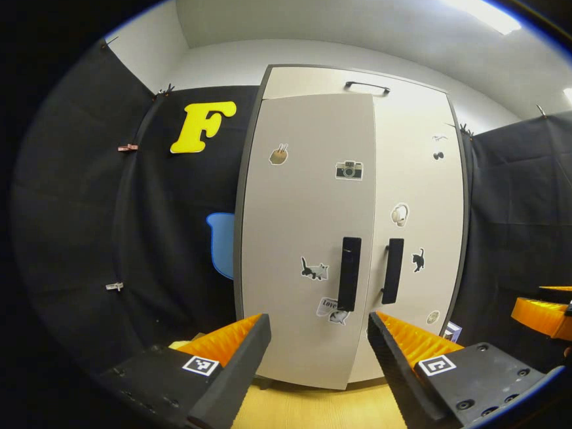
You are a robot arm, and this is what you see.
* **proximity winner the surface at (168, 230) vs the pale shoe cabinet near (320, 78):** The pale shoe cabinet near (320, 78)
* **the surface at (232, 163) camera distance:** 35.1 inches
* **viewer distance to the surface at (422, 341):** 3.1 inches
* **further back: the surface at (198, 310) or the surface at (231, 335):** The surface at (198, 310)
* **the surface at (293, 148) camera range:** 15.3 inches
